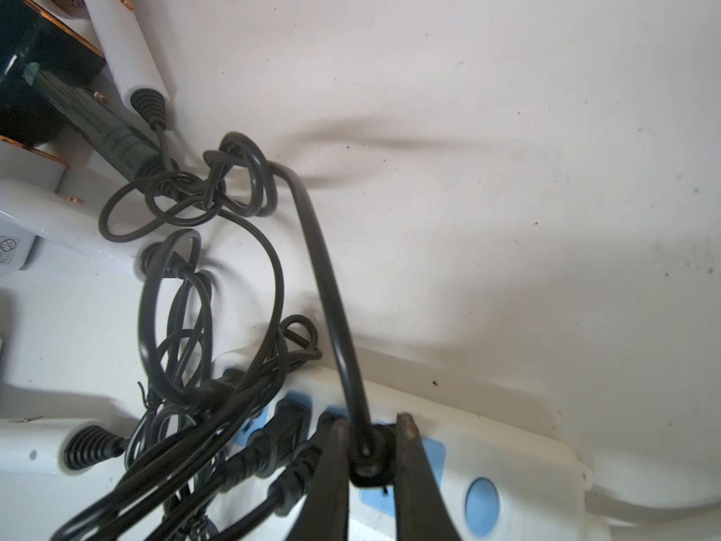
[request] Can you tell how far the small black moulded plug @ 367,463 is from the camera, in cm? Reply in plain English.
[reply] The distance from the camera to the small black moulded plug @ 367,463 is 7.7 cm.
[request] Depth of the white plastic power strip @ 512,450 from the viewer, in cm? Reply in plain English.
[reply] The depth of the white plastic power strip @ 512,450 is 12.3 cm.
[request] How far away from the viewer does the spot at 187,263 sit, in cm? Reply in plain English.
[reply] Along the camera's viewing axis, the spot at 187,263 is 21.0 cm out.
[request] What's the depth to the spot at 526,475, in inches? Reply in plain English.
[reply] The camera sees the spot at 526,475 at a depth of 4.7 in.
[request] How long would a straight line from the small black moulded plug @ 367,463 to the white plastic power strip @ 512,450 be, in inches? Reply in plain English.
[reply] The distance from the small black moulded plug @ 367,463 to the white plastic power strip @ 512,450 is 3.1 in.
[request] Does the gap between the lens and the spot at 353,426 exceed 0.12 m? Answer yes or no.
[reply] No
